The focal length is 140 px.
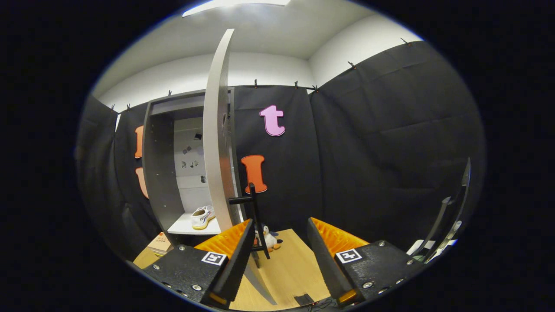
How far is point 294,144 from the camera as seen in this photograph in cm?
110.8

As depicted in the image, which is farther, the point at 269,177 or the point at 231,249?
the point at 269,177

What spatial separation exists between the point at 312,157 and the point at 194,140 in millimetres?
853

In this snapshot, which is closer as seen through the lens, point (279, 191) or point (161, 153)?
point (161, 153)

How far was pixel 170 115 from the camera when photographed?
1.448ft

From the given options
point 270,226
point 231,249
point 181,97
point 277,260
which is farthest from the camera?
point 270,226

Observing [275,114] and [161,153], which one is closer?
[161,153]

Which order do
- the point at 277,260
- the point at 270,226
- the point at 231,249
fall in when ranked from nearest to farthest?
1. the point at 231,249
2. the point at 277,260
3. the point at 270,226

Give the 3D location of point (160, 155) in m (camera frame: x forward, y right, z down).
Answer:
(0.436, -0.511, -0.031)

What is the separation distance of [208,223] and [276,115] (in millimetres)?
997

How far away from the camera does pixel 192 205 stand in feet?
1.98

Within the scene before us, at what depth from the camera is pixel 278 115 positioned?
3.654 ft

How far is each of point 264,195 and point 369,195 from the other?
729 millimetres

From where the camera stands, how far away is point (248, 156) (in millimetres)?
1040

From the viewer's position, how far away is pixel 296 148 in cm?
110.3

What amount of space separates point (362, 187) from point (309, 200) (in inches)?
18.51

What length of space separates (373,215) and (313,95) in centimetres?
118.9

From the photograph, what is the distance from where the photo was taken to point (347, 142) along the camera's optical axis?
2.813ft

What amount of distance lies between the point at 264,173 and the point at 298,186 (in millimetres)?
286

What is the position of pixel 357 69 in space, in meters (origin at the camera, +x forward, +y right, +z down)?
(0.612, 0.482, -0.664)

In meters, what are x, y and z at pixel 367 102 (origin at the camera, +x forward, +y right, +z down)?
(0.642, 0.491, -0.390)

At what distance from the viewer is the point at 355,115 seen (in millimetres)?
749

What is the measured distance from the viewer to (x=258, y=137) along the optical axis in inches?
41.77
